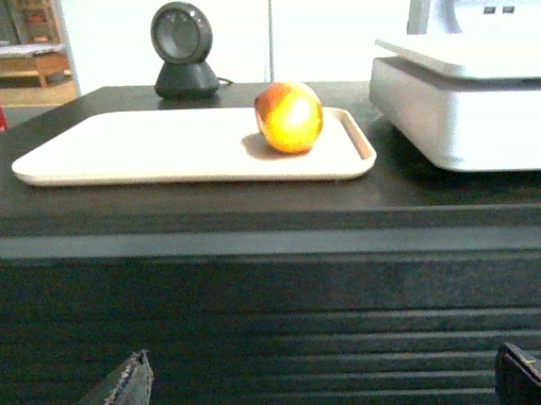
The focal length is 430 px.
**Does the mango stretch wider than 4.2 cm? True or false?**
true

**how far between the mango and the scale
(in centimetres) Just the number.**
16.5

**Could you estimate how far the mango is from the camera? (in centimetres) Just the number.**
37.0

